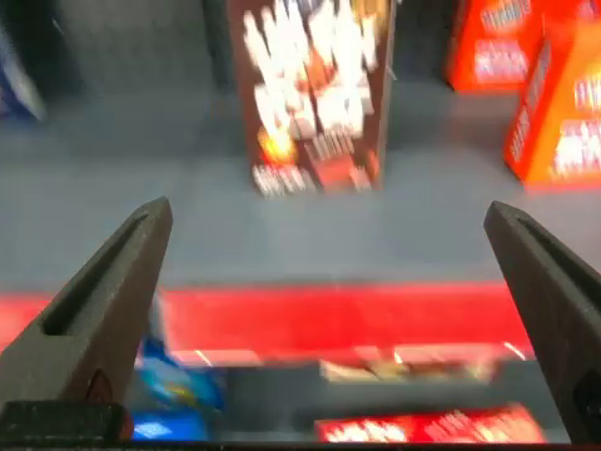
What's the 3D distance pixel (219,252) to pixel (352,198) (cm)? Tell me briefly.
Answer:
That's roughly 9.7 centimetres.
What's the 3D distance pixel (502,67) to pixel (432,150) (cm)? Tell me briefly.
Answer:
That's roughly 14.8 centimetres.
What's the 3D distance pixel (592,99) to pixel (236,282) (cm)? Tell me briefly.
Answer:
That's roughly 24.1 centimetres.
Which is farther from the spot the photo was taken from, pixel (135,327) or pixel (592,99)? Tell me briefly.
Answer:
My answer is pixel (592,99).
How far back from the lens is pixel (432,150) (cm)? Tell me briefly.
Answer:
It's roughly 32.5 centimetres from the lens.
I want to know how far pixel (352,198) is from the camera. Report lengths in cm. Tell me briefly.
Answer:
Roughly 28.2 centimetres from the viewpoint.
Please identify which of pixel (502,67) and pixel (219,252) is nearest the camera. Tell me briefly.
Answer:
That's pixel (219,252).
